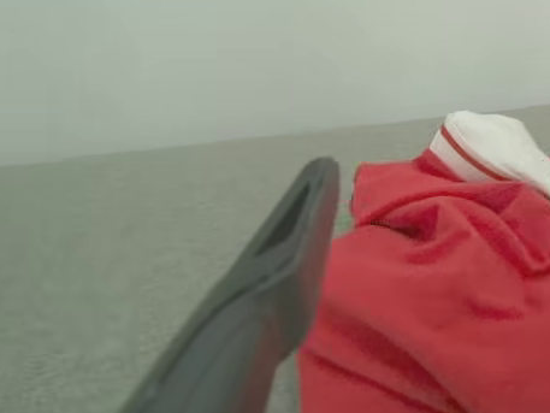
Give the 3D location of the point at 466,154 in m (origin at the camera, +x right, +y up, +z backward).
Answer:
(0.079, 0.021, -0.237)

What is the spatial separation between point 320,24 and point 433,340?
0.448 metres

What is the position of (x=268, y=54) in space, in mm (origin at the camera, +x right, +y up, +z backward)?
(-5, 144, -571)

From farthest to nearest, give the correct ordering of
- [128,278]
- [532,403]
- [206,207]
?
[206,207], [128,278], [532,403]

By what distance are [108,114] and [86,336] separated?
356 mm

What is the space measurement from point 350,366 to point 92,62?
45.0 centimetres

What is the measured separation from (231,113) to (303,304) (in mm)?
518

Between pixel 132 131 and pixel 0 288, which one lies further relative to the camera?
pixel 132 131

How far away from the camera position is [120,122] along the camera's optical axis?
0.590m

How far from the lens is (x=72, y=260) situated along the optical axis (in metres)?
0.306

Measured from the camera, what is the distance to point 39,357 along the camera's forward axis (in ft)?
0.850

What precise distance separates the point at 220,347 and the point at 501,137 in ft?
0.642

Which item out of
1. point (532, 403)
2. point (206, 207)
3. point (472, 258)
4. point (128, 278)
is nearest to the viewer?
point (532, 403)

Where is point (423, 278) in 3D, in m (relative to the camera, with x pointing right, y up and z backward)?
(0.044, -0.022, -0.176)

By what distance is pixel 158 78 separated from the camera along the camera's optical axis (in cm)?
57.4

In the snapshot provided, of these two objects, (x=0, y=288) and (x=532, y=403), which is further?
(x=0, y=288)

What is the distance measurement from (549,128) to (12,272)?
0.341 m

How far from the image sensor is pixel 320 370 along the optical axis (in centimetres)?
19.2

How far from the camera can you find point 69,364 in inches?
10.00

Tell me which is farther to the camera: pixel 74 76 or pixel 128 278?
pixel 74 76

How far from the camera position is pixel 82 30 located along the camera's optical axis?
0.546 metres

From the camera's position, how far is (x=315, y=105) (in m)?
0.602

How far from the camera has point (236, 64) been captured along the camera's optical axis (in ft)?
1.880
